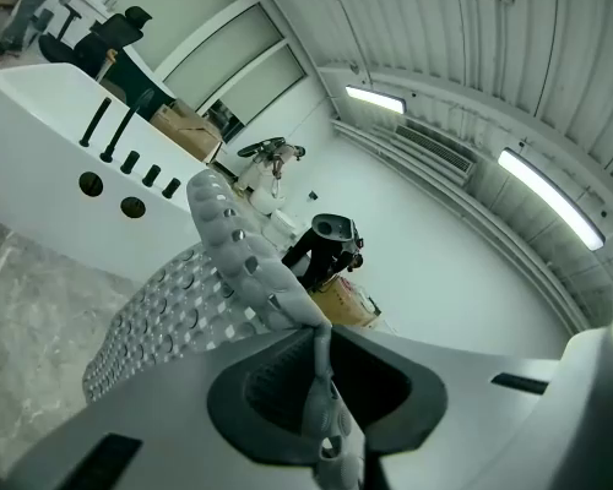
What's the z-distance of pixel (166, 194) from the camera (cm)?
66.8 cm
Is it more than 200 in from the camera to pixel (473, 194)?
No
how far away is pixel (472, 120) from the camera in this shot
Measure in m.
1.288 m
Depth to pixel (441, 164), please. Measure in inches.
78.0 in
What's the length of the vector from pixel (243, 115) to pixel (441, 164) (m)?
3.456 m
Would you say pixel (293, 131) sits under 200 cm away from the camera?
No
